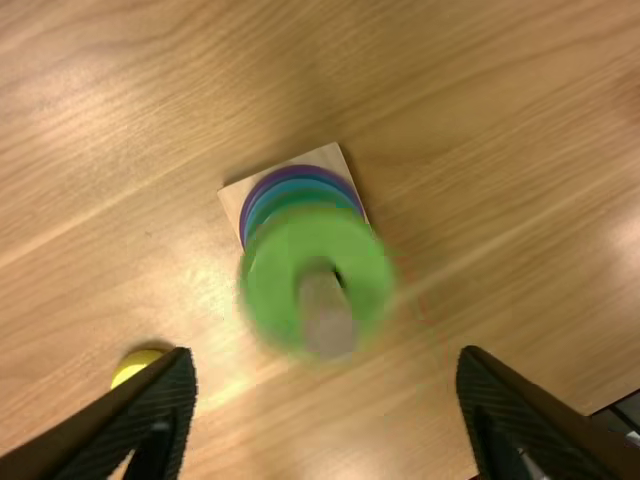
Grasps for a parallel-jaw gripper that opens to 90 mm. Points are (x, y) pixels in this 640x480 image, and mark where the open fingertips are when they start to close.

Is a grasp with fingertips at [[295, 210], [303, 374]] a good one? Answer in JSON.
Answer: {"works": true}

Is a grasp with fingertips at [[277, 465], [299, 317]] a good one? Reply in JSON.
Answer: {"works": false, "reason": "finger_hits_object"}

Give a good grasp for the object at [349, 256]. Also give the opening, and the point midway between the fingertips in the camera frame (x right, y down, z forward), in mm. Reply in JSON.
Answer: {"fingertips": [[227, 258], [404, 328]], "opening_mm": 61, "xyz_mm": [-1, 18, 123]}

